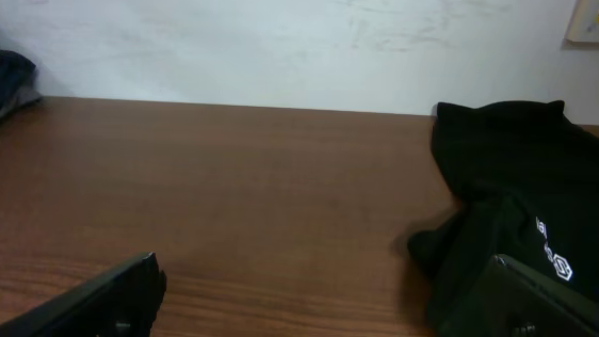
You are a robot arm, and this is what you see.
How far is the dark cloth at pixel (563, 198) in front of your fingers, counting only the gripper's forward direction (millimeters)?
263 mm ahead.
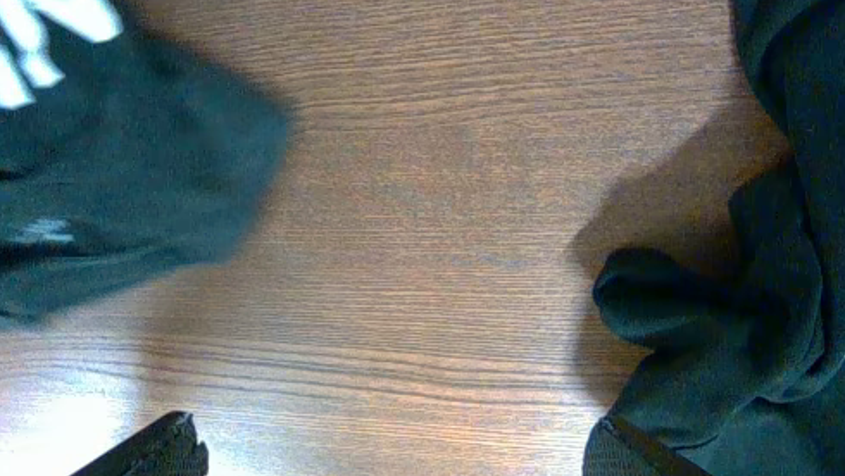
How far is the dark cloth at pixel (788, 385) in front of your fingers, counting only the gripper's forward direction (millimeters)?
112 mm ahead.
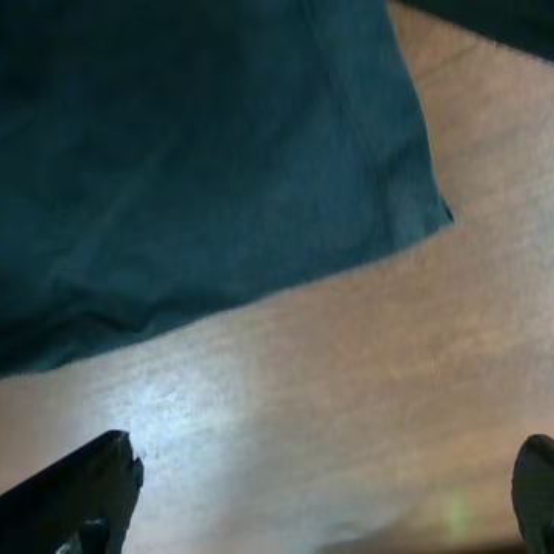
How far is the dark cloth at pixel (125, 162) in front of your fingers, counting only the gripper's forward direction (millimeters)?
124 mm ahead.
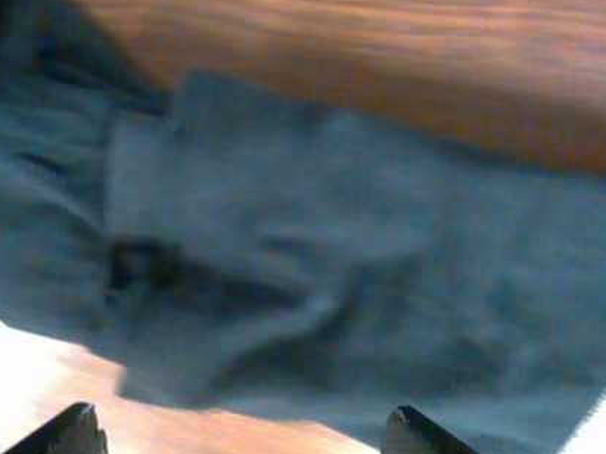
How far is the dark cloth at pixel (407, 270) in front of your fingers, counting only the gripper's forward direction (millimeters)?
97 mm ahead.
